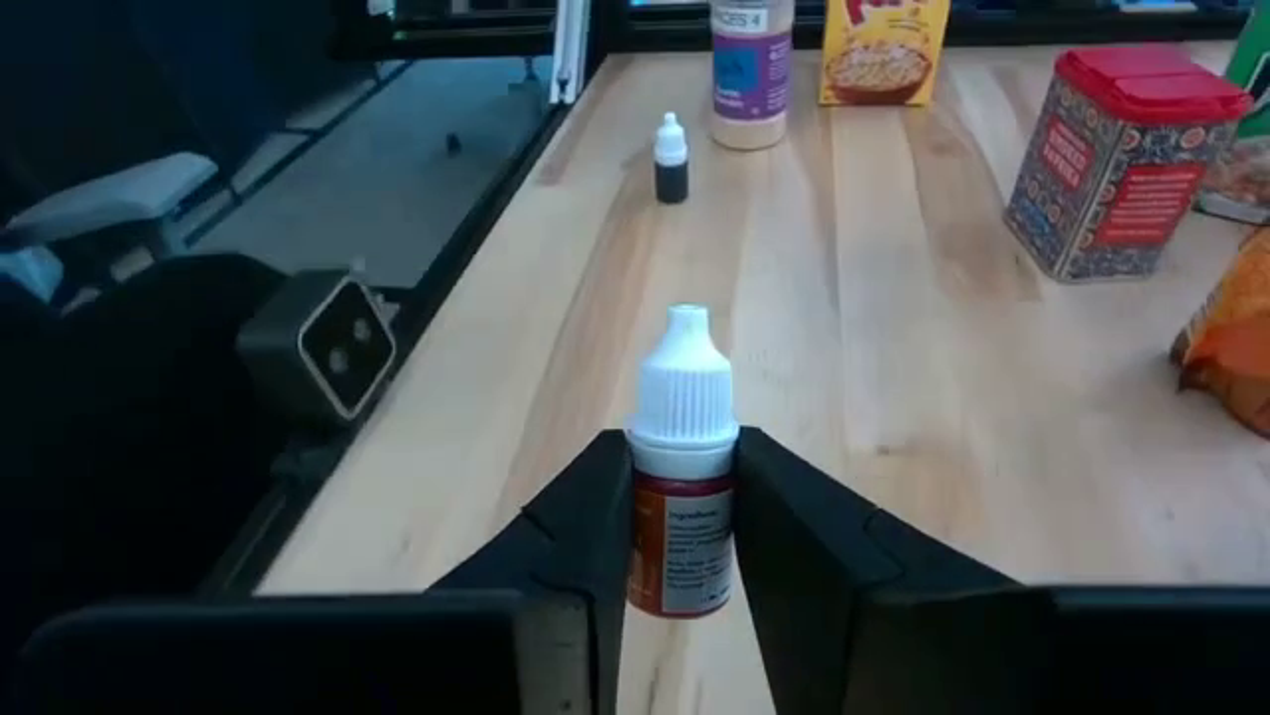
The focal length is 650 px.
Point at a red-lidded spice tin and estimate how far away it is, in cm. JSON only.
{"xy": [1140, 112], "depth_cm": 23.6}
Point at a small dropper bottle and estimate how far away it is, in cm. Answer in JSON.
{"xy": [671, 145], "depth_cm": 34.5}
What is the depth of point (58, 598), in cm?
21.6
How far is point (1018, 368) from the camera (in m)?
0.25
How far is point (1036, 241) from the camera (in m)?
0.30
